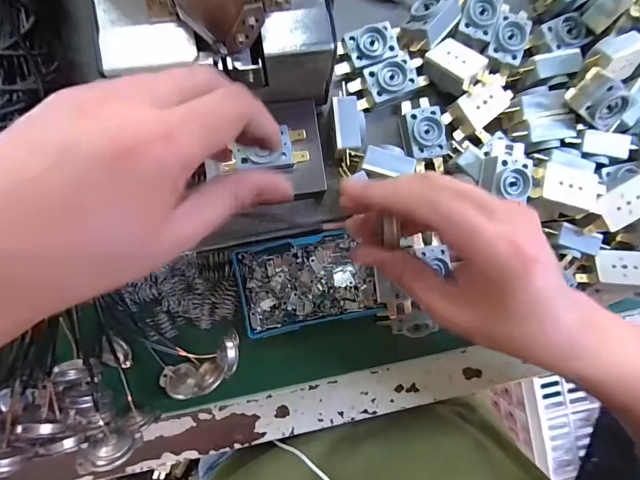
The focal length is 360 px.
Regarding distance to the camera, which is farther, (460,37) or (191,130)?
(460,37)

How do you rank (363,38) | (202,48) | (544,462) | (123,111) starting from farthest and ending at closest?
1. (544,462)
2. (363,38)
3. (202,48)
4. (123,111)

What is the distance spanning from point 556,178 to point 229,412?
0.994 feet

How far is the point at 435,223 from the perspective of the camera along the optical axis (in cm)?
15.5

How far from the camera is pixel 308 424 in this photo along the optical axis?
0.974 ft

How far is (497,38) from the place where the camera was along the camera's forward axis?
0.874 feet

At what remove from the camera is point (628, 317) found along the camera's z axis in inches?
12.75

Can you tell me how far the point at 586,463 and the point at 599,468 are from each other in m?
0.01

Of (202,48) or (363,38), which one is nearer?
(202,48)

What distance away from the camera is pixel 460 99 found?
259 millimetres

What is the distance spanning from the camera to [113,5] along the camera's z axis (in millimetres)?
190

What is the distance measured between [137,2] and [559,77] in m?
0.29

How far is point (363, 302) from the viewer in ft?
0.94

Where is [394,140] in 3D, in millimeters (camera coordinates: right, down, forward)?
(59, -79, 281)

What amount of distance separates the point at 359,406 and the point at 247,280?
144 mm

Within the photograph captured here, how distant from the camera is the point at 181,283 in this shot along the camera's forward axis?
0.28 metres

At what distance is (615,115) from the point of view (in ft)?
0.81

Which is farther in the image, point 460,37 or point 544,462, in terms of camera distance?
point 544,462

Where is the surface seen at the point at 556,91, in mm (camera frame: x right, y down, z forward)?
(175, -110, 263)

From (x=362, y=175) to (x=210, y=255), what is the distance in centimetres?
13.1

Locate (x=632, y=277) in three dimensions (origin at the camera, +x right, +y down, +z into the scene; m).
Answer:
(0.231, 0.027, 0.262)

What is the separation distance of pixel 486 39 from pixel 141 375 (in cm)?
37.9

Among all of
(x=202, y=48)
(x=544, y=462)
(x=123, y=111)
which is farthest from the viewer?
(x=544, y=462)
